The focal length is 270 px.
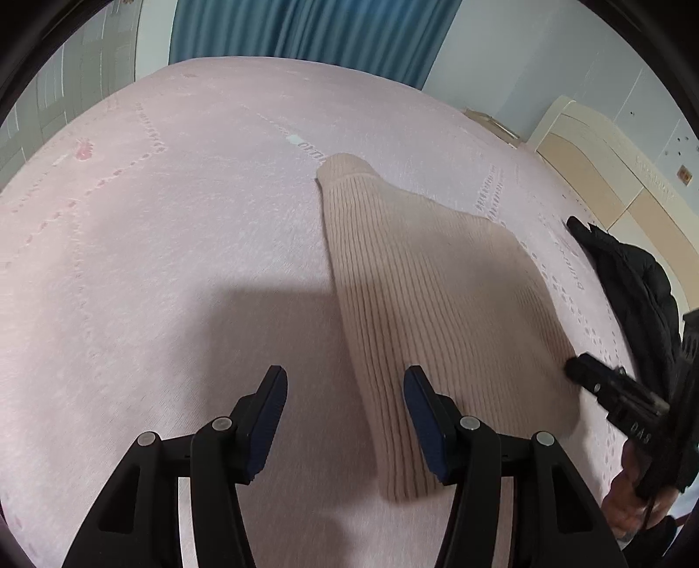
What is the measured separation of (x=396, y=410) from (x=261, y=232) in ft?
0.59

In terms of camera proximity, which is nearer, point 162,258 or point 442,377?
point 442,377

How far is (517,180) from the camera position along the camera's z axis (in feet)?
1.95

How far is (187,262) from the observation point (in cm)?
18.6

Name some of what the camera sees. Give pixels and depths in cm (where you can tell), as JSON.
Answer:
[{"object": "beige ribbed sweater", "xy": [419, 284], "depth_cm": 17.1}, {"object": "black jacket", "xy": [629, 279]}, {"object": "blue curtain", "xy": [306, 39]}, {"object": "headboard", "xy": [611, 161]}, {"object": "pink bed", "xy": [174, 245], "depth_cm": 19.0}]

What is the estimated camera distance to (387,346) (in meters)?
0.15

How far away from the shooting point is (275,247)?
217mm

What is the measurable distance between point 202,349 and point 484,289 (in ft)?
0.68

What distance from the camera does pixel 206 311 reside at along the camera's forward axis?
0.17 m

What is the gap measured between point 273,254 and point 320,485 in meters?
0.17

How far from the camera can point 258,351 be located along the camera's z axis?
166 millimetres

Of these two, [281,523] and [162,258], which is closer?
[281,523]

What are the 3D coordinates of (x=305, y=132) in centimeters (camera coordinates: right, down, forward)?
(-6.3, -26.7, 35.9)

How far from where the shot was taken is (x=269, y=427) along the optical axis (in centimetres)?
8.5

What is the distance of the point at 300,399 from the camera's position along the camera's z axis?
15.7 centimetres

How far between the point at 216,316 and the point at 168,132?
0.35 m

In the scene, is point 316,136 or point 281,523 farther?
point 316,136

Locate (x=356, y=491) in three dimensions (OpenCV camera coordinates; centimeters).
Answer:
(0.7, 11.3, 13.2)
